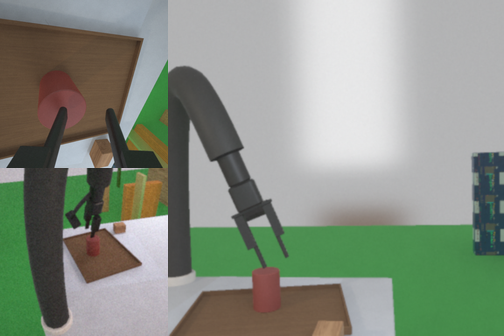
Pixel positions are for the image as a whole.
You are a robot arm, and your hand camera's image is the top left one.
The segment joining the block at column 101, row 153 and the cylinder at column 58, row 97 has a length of 22.5 centimeters.
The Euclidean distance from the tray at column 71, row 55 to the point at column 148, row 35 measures 17.0 centimeters.
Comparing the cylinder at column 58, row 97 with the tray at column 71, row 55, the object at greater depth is the tray.
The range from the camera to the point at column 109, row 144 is 28.9 centimeters.
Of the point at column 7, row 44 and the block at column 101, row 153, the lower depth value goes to the point at column 7, row 44.
